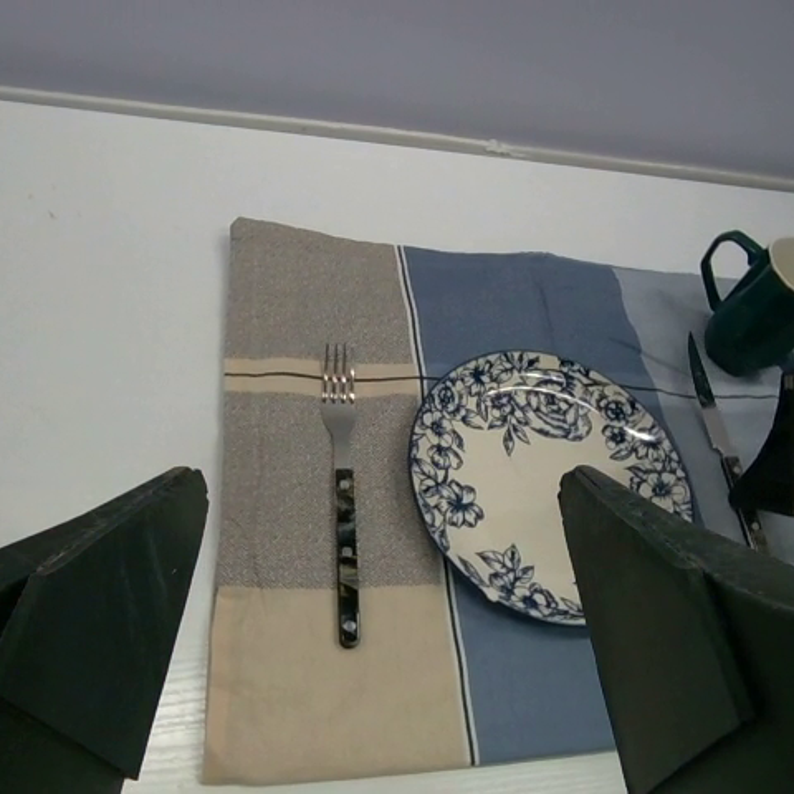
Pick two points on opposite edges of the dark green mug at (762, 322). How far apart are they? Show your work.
True size ≈ 11.0 cm
Endpoints: (758, 369), (771, 244)
Size in the image = √((771 − 758)² + (369 − 244)²) = 126 px
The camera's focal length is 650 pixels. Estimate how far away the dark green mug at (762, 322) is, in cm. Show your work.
Distance from the camera = focal length × true size ÷ size in the image = 650 × 11.0 ÷ 126 = 56.7 cm
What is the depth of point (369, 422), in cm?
47.0
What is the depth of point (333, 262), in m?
0.545
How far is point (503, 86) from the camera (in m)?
0.661
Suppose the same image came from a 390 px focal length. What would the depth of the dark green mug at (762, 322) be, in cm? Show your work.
Distance from the camera = focal length × true size ÷ size in the image = 390 × 11.0 ÷ 126 = 34.0 cm
